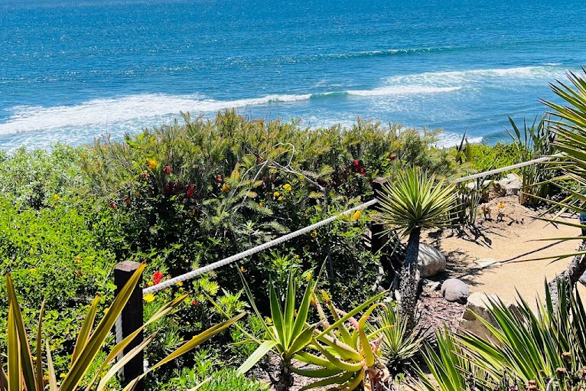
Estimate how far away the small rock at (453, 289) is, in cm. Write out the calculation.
Opposite edges: (440, 290), (469, 290)
True span ≈ 25.3 cm
Span in pixels = 469 − 440 = 29 px
Focal length ≈ 600 px
Depth = focal length × true span ÷ span in pixels = 600 × 25.3 ÷ 29 = 523.4 cm
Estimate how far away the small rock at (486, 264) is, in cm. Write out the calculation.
Opposite edges: (475, 265), (500, 262)
True span ≈ 25.9 cm
Span in pixels = √((500 − 475)² + (265 − 262)²) = 25 px
Depth = focal length × true span ÷ span in pixels = 600 × 25.9 ÷ 25 = 621.6 cm
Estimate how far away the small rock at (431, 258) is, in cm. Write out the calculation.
Opposite edges: (429, 244), (429, 278)
True span ≈ 32.5 cm
Span in pixels = 278 − 244 = 34 px
Depth = focal length × true span ÷ span in pixels = 600 × 32.5 ÷ 34 = 573.5 cm
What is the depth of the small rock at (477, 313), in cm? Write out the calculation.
Opposite edges: (480, 292), (480, 337)
True span ≈ 32.8 cm
Span in pixels = 337 − 292 = 45 px
Depth = focal length × true span ÷ span in pixels = 600 × 32.8 ÷ 45 = 437.3 cm
